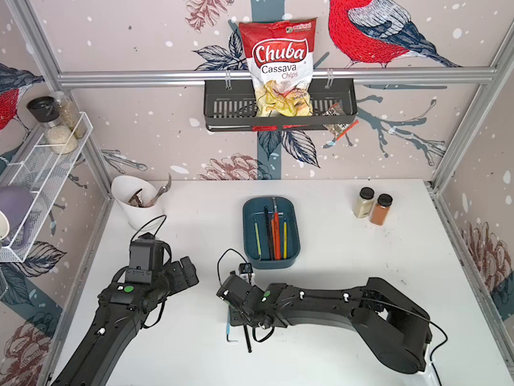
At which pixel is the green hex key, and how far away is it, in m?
(258, 234), 1.095 m
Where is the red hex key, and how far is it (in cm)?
(277, 218), 111.4 cm
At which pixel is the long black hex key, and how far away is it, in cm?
(265, 207), 113.0 cm
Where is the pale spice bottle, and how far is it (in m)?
(363, 204), 1.088 m
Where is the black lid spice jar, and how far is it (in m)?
(46, 110), 0.791 m
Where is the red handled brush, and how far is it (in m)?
(328, 145), 1.185 m
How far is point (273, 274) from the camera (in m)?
1.035
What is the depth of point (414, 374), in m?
0.509
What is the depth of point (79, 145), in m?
0.893
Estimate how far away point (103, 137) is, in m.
1.113
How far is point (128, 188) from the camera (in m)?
1.061
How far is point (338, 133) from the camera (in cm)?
91.2
